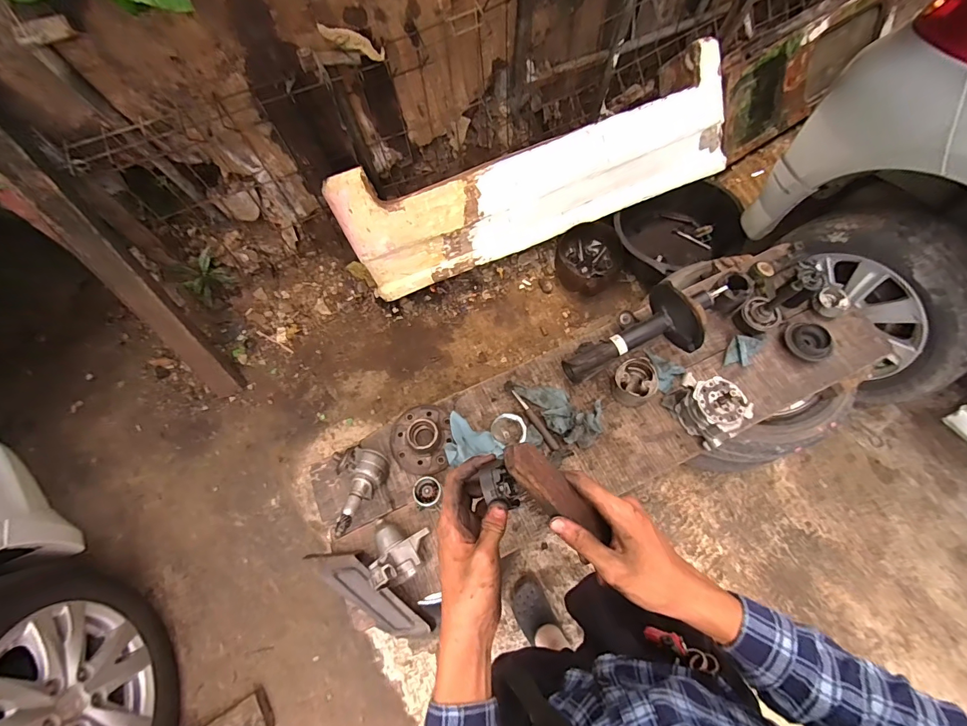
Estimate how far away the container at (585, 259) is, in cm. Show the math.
Edge pixels: (588, 223), (588, 296)
Actual size ≈ 28.0 cm
Apparent size = 296 − 223 = 73 px
Focal length ≈ 420 px
Distance = focal length × actual size / apparent size = 420 × 28.0 / 73 = 161.1 cm
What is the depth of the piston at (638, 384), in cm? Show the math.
Edge pixels: (635, 357), (635, 406)
Actual size ≈ 10.8 cm
Apparent size = 406 − 357 = 49 px
Distance = focal length × actual size / apparent size = 420 × 10.8 / 49 = 92.6 cm
